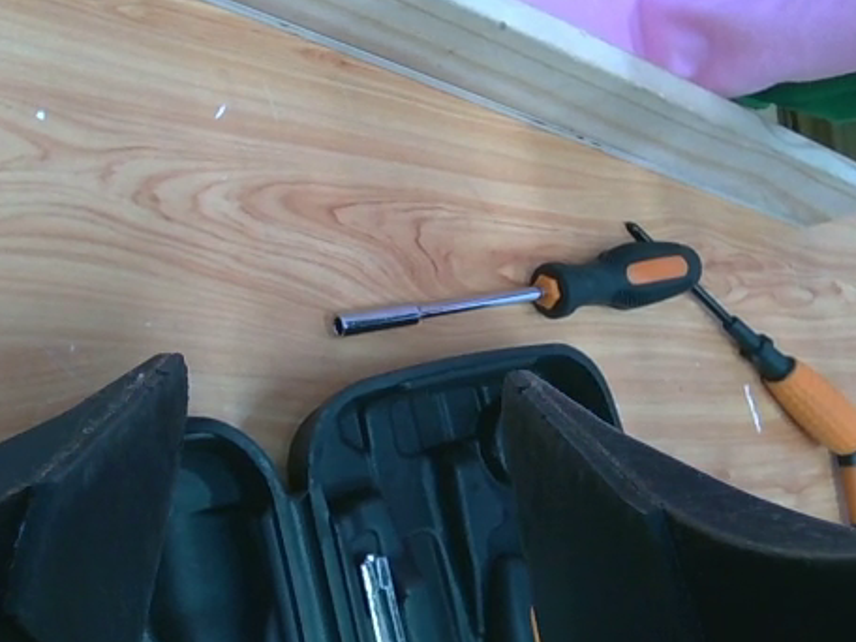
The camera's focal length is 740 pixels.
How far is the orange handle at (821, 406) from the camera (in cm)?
39.8
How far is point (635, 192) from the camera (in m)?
0.386
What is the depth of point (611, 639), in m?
0.086
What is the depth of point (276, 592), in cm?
21.5
